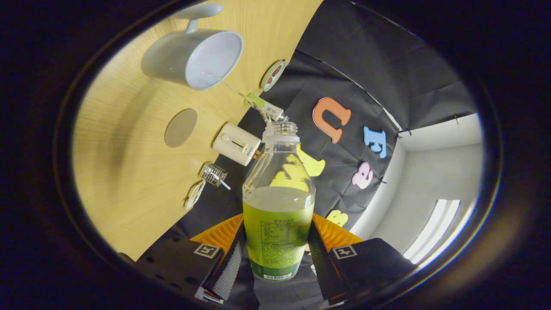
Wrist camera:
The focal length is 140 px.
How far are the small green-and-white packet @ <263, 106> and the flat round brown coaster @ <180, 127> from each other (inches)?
14.9 inches

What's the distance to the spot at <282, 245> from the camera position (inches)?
3.5 inches

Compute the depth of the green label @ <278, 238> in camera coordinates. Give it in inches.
3.5 inches

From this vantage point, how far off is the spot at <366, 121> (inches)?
39.8 inches

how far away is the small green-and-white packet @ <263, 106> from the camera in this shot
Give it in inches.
21.8 inches

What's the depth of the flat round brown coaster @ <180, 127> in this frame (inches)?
10.3 inches

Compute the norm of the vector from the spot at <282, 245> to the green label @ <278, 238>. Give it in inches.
0.4 inches

